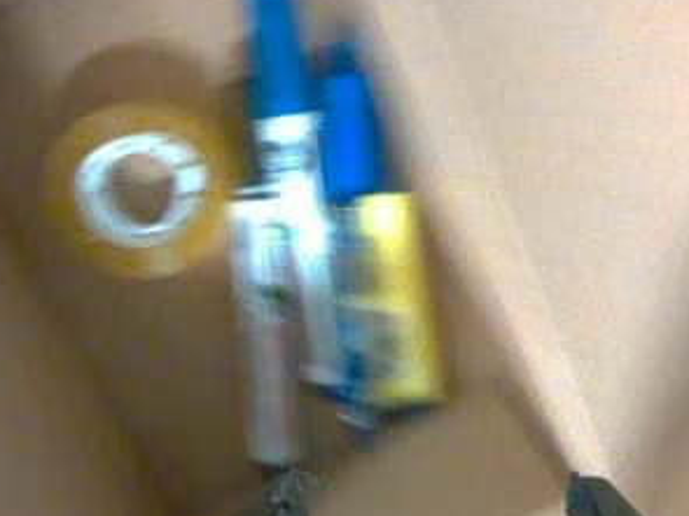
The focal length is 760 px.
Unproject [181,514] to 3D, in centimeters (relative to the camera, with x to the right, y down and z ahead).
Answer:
(-5.9, 9.4, 29.0)

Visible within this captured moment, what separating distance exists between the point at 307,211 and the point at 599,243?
0.099m

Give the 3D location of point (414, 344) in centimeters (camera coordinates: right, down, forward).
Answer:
(2.5, 3.0, 26.7)

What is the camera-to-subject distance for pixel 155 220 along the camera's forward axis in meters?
0.263

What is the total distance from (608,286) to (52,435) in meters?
0.165

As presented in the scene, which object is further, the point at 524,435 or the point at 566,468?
the point at 524,435

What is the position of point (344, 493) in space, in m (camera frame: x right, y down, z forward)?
(0.001, 0.077, 0.252)

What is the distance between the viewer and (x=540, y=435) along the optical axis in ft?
0.749

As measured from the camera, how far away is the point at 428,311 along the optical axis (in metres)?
0.277

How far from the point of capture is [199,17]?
25.3 centimetres

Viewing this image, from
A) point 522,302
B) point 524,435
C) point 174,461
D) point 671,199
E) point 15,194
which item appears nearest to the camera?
point 522,302

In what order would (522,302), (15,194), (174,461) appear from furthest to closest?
1. (174,461)
2. (15,194)
3. (522,302)

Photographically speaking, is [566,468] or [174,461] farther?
[174,461]

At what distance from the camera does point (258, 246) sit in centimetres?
25.8

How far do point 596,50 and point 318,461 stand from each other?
0.568 ft

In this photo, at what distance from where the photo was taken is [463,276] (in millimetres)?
276

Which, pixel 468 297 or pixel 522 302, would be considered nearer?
pixel 522 302

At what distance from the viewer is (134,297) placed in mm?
271

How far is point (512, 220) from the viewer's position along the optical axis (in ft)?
0.577

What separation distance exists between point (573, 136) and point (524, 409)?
101mm

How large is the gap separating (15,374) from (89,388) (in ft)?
0.144

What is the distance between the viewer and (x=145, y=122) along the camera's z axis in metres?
0.249
